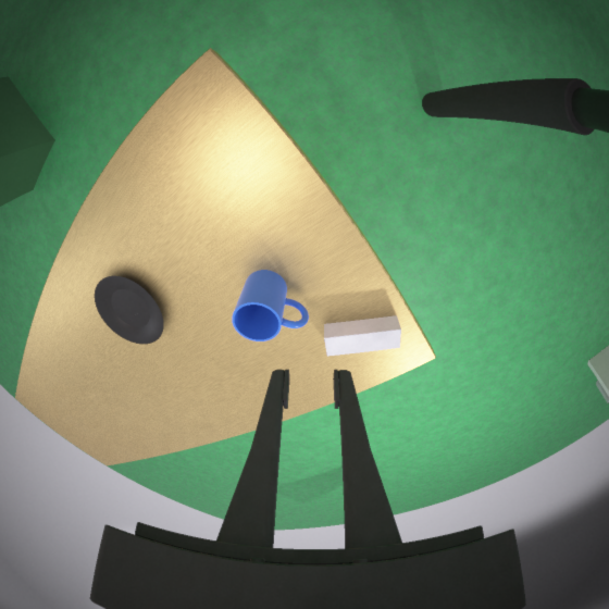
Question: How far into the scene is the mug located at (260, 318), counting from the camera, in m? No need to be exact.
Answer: ~0.42 m

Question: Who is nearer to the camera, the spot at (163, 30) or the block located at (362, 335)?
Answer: the block located at (362, 335)

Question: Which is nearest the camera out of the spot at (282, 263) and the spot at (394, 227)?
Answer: the spot at (282, 263)

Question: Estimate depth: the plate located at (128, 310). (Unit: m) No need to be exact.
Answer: ~0.47 m

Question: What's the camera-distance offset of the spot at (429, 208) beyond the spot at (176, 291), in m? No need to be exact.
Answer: ~0.51 m

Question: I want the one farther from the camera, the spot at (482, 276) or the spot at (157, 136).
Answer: the spot at (482, 276)

